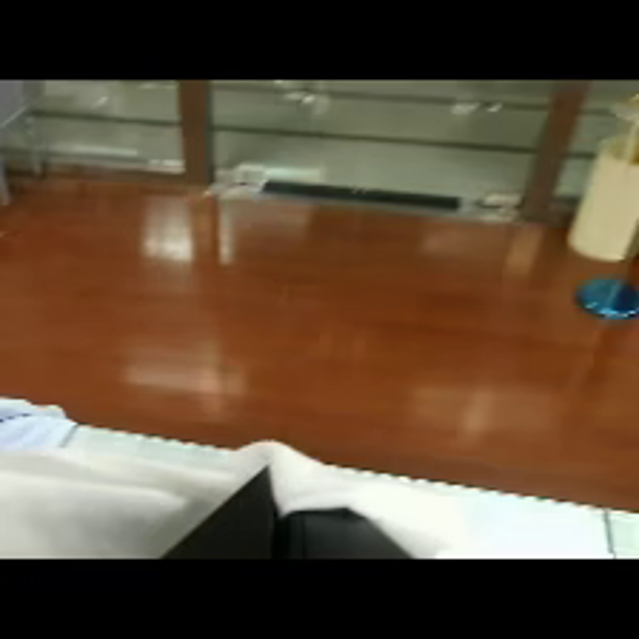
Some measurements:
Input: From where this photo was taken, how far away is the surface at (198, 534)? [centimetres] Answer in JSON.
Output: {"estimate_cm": 14.2}
